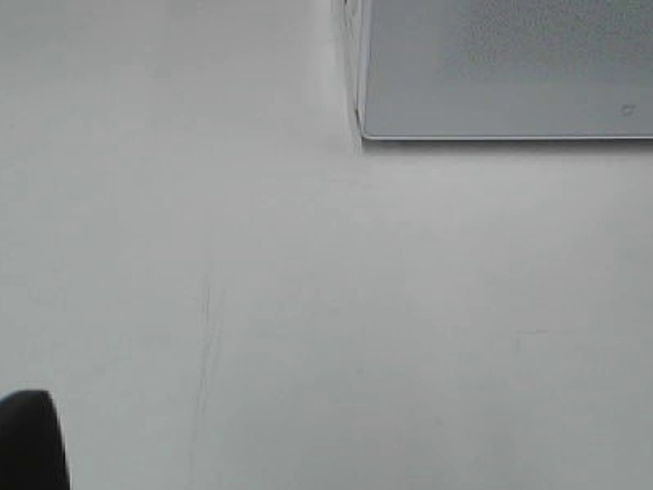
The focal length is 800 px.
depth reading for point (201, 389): 41.1 centimetres
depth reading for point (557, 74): 48.5 centimetres
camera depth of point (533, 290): 45.2 centimetres
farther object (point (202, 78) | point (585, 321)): point (202, 78)
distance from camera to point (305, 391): 41.0 centimetres
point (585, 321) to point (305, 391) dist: 15.9 centimetres
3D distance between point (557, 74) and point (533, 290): 13.7 centimetres
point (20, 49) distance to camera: 61.0 centimetres
